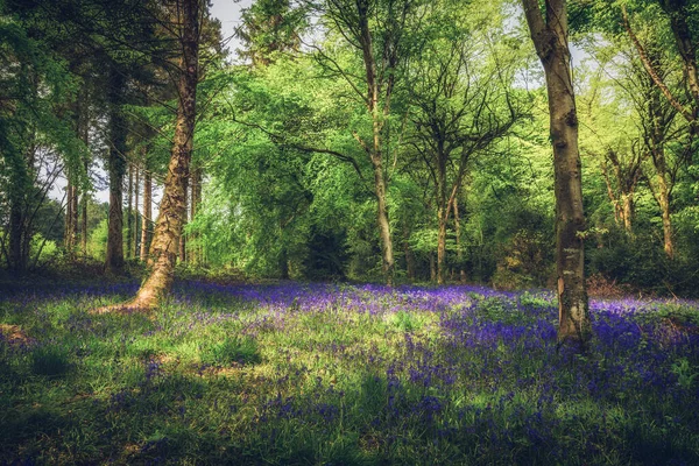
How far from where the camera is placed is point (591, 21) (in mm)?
15469

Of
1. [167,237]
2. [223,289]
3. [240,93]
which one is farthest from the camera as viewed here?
[240,93]

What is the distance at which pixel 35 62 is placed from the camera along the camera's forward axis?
8094 millimetres

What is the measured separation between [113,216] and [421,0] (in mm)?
15553

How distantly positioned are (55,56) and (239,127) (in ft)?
21.3

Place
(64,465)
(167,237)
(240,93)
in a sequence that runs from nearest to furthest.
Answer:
(64,465) < (167,237) < (240,93)

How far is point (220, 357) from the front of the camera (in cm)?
488

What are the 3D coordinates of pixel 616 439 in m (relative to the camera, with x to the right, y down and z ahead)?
(2.17, 1.68, 3.06)

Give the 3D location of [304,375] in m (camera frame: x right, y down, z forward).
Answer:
(-0.52, 1.65, 4.35)

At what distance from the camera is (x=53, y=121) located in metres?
9.21

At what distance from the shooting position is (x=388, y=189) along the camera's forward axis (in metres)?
19.1

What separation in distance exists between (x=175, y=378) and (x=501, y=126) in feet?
57.3

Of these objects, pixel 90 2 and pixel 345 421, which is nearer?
pixel 345 421

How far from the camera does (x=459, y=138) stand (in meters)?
19.5

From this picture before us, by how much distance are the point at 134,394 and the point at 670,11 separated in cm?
1726

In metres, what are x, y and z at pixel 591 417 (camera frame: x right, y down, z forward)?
(2.13, 1.63, 3.33)

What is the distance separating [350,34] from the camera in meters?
16.0

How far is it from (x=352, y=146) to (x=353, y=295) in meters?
9.83

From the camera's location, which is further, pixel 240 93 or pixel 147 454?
pixel 240 93

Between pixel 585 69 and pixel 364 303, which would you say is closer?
pixel 364 303

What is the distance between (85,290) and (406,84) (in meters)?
13.4

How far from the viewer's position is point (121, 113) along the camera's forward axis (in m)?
16.0

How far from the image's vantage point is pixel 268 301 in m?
9.53
